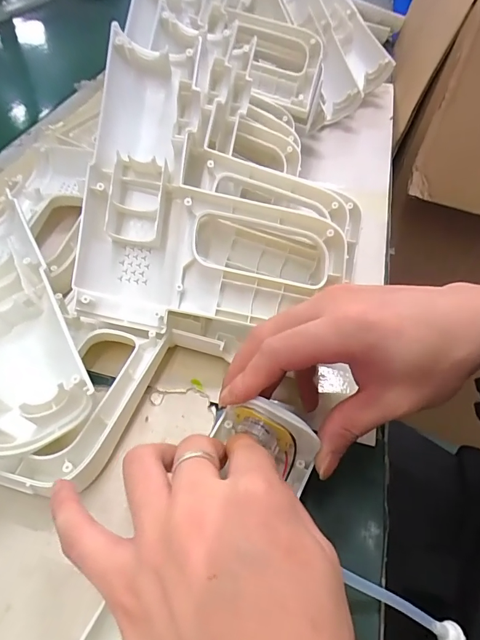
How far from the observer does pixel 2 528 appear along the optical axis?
0.748 feet

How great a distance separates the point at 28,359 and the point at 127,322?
0.223 ft

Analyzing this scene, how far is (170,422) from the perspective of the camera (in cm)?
27.4

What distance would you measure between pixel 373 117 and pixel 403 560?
568 mm

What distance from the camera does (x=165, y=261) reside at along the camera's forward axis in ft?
0.991

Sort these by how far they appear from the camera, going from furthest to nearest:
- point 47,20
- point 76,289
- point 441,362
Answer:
point 47,20 → point 76,289 → point 441,362

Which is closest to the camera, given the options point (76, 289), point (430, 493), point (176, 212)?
point (76, 289)

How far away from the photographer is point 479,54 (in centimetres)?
44.6

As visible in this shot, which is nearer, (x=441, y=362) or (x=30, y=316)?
(x=441, y=362)

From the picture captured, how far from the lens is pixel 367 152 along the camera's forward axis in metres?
0.527

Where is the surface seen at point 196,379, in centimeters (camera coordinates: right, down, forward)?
(-3.2, 4.3, 29.6)

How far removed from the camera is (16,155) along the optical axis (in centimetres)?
48.1

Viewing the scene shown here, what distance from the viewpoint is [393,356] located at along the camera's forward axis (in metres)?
0.195

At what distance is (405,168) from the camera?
0.578 meters

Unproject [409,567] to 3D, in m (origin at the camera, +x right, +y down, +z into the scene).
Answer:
(0.127, 0.185, 0.304)

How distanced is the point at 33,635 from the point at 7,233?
27.0 cm

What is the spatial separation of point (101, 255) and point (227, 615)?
0.235 meters

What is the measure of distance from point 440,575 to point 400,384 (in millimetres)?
193

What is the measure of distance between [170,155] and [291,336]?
184 millimetres

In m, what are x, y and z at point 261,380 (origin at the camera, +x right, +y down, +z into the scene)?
(0.011, 0.031, 0.211)

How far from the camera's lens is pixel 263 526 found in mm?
138

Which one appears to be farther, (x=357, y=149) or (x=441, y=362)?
(x=357, y=149)

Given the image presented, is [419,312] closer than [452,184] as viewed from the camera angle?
Yes
